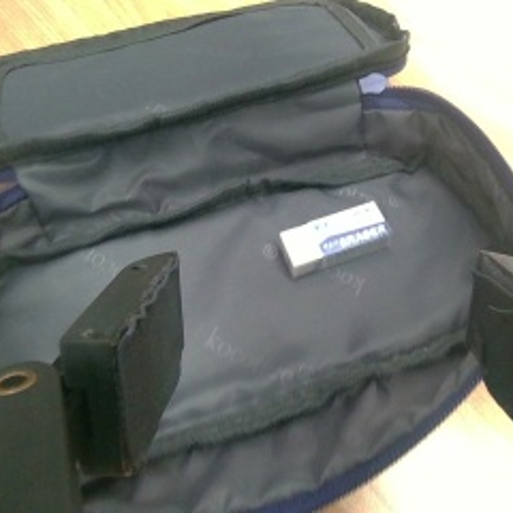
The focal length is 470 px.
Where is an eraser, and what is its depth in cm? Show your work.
Position in the image: (338, 238)
Edge pixels: (284, 257), (385, 220)
Size in pixels = √((385 − 284)² + (257 − 220)²) = 108 px
True size ≈ 4.4 cm
Distance from the camera = focal length × true size / size in pixels = 470 × 4.4 / 108 = 19.1 cm
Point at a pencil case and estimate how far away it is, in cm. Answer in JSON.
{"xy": [184, 133], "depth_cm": 20.2}
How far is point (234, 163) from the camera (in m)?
0.212
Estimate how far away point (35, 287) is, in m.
0.184
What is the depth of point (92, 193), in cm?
20.0
